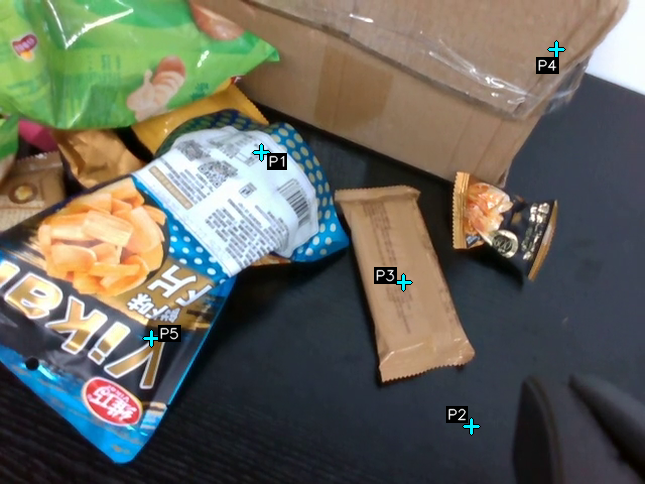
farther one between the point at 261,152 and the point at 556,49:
point at 261,152
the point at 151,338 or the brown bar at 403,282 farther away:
brown bar at 403,282
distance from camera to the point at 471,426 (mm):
381
